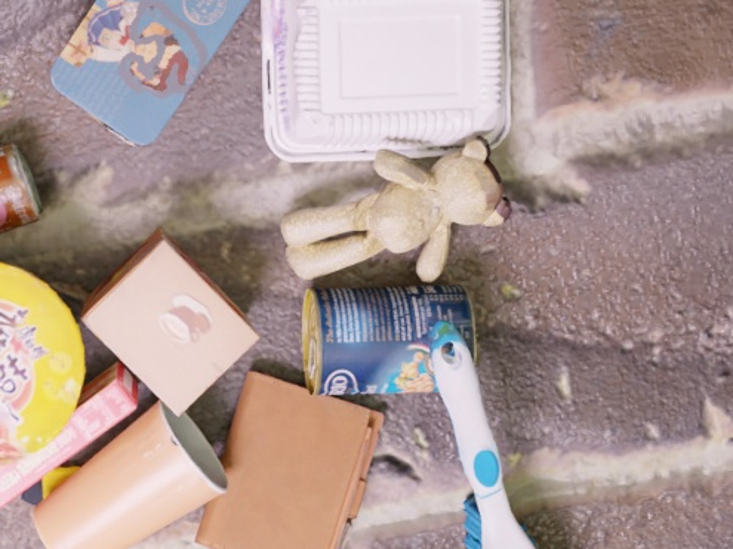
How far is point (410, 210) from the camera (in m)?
0.904
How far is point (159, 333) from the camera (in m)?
0.889
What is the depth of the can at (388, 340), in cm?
94.4
